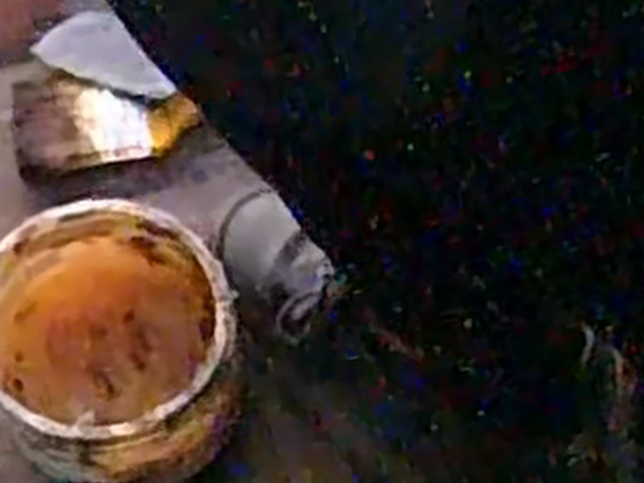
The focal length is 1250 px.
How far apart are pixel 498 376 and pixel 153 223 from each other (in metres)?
0.240

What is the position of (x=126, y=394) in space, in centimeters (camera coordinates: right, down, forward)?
(-12.8, 9.9, 81.2)

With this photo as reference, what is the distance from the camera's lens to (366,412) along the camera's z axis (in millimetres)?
801

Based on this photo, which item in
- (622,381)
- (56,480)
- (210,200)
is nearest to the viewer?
(622,381)

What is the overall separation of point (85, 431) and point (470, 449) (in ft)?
0.822

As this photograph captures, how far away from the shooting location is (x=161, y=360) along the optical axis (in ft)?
2.705

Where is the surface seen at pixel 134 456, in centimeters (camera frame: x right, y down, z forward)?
(-11.1, 12.7, 73.5)

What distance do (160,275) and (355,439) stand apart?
0.165 meters

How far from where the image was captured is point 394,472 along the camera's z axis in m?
0.797

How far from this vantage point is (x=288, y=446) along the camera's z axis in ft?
2.601

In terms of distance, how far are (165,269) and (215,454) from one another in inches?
4.88

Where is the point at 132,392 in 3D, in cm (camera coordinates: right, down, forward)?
(-12.3, 9.8, 81.2)

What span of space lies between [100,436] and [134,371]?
0.121 metres

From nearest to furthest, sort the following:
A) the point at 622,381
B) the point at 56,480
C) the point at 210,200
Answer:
1. the point at 622,381
2. the point at 56,480
3. the point at 210,200

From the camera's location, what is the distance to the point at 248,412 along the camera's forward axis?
2.603 feet

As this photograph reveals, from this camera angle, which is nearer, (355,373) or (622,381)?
(622,381)

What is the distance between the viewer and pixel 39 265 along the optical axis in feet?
2.634

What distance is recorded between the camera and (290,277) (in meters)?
0.809

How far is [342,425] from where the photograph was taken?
79.9cm

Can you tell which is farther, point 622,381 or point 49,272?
point 49,272

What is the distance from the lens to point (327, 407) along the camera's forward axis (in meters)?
0.799

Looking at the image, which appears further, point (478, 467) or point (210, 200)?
point (210, 200)
